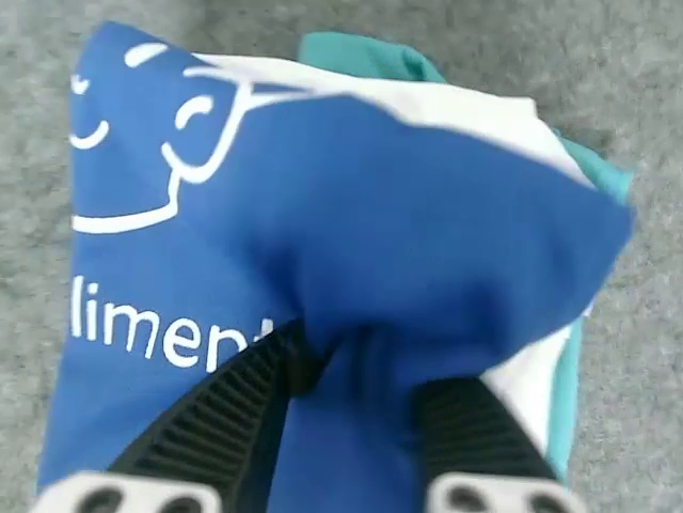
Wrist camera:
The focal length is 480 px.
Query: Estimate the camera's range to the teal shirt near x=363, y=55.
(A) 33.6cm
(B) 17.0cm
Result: (B)
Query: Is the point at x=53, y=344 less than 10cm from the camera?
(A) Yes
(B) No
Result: (B)
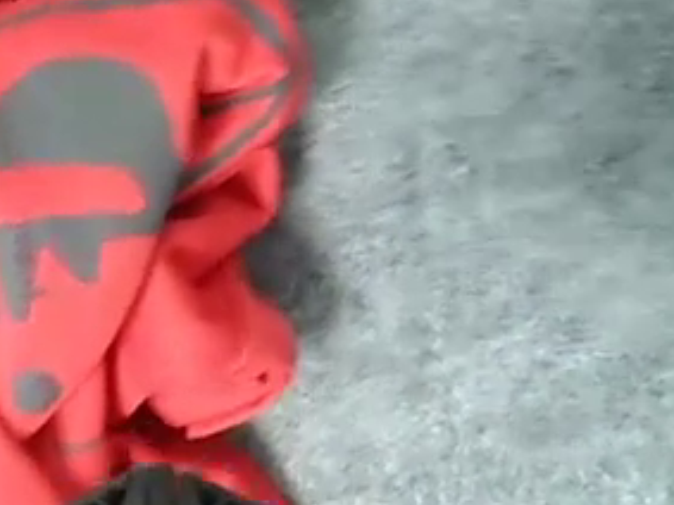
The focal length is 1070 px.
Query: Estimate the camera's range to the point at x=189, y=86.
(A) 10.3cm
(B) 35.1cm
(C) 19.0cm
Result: (C)
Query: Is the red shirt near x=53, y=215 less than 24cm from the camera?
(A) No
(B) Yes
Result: (B)
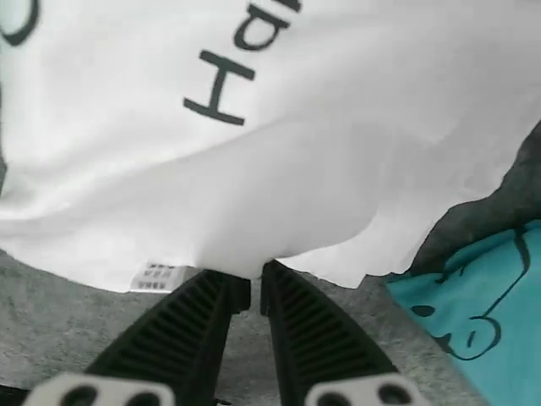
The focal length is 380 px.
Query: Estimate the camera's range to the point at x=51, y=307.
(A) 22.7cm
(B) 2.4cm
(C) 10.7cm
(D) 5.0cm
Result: (A)
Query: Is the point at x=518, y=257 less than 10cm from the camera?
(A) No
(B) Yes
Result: (A)
